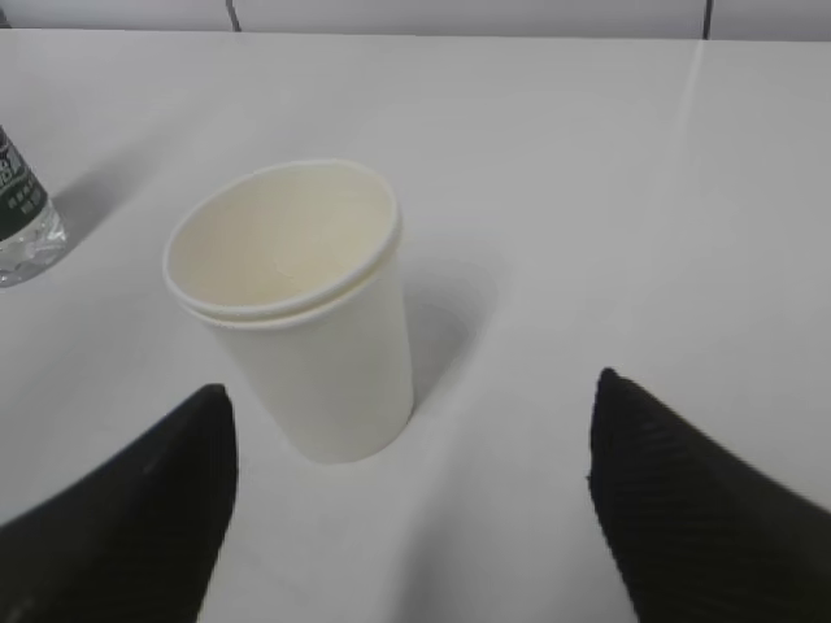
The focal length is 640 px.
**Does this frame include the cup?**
yes

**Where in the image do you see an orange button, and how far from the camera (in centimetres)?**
not in frame

